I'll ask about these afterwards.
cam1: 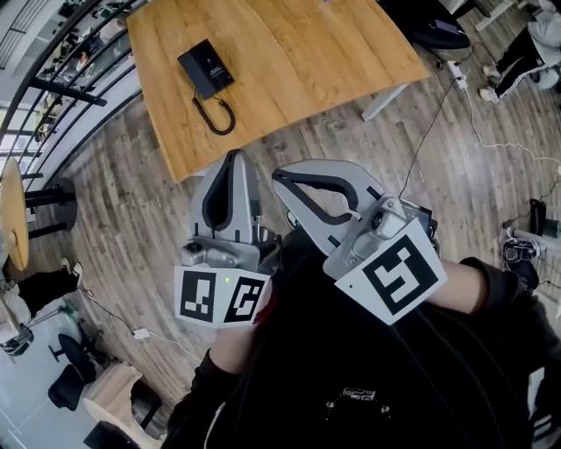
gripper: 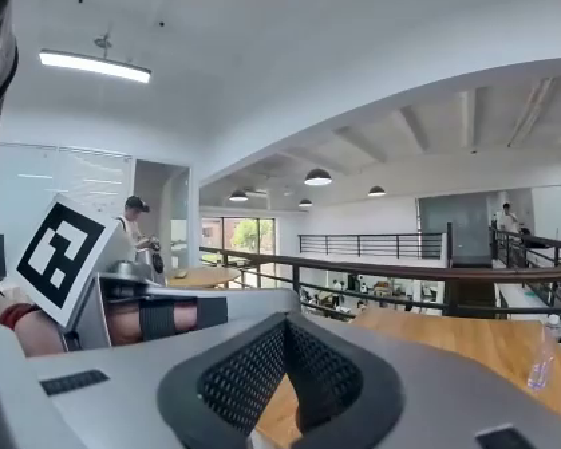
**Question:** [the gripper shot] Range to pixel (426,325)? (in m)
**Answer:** Looks like 0.82 m.

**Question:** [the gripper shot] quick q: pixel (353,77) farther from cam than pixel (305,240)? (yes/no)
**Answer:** no

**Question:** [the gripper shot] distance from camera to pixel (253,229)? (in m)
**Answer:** Pixel (253,229) sits about 7.32 m away.

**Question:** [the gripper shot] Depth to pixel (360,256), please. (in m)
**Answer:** About 6.80 m from the camera.

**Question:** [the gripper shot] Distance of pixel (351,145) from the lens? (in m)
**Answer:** The depth is 5.21 m.

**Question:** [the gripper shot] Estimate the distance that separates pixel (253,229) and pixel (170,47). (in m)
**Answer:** That's roughly 5.93 m.

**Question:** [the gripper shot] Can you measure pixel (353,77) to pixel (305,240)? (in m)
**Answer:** Best guess: 7.12 m.

